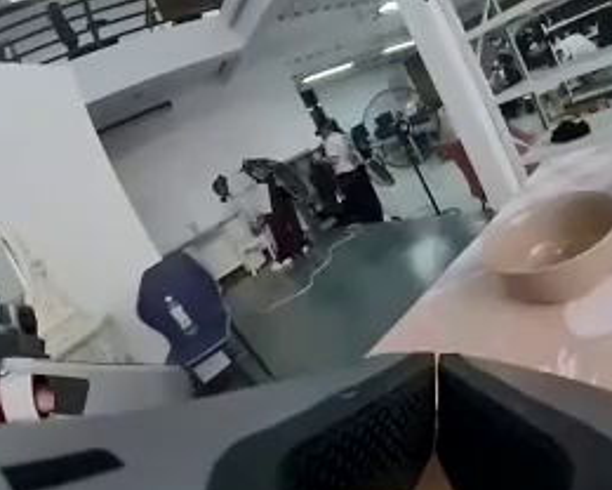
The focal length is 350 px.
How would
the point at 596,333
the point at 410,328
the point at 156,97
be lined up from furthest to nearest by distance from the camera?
the point at 156,97 → the point at 410,328 → the point at 596,333

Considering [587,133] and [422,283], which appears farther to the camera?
[422,283]

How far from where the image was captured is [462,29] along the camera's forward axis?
1.69 metres

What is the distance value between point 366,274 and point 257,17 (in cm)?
270.0

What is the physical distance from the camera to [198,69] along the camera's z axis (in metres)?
4.14

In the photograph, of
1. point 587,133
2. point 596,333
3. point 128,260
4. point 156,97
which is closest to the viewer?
point 596,333

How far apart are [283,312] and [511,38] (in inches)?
109.59

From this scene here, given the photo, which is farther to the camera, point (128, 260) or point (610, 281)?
point (128, 260)

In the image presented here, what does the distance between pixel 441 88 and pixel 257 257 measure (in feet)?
11.12

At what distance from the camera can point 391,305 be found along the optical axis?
219.6cm

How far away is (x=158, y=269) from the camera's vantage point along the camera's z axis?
2033mm

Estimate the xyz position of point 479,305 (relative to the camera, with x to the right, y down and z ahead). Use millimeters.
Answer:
(143, 56, 281)

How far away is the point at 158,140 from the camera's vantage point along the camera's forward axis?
481.7cm

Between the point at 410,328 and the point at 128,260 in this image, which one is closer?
the point at 410,328

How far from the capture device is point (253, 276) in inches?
187.31

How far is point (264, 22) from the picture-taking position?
341.2cm

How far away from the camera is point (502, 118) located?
1803 millimetres

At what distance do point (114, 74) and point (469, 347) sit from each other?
426.0 centimetres

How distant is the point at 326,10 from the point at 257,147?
2.17 metres

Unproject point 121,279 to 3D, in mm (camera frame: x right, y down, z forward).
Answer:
(-1046, 209, 2094)

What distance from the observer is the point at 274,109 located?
5353mm

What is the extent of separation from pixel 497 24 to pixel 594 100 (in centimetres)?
107.7

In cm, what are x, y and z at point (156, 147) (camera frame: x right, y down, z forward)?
(-203.8, -121.8, 481.5)
